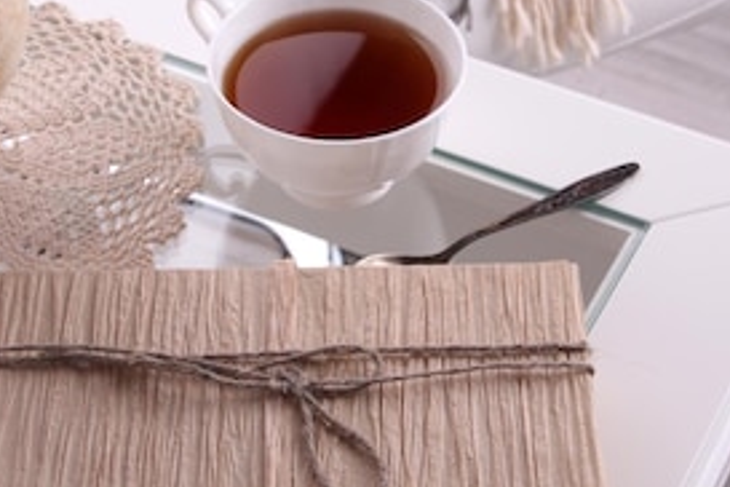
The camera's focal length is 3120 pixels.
Could you estimate how far the metal spoon is from the camera?
Answer:
The camera is separated from the metal spoon by 1.27 metres.
Tell me the distance between the camera and the twine string.
Answer:
In this image, the depth of the twine string is roughly 1.15 metres.
